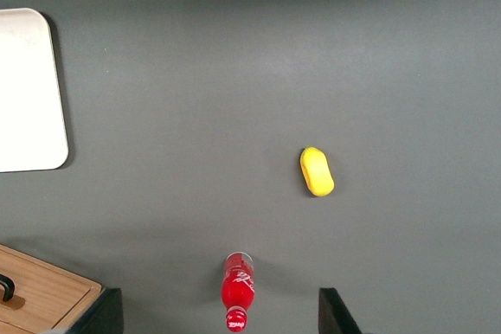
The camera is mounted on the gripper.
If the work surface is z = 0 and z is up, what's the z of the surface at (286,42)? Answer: Approximately 0.0 cm
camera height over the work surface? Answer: Approximately 58.8 cm
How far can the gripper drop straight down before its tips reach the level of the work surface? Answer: Approximately 44.6 cm
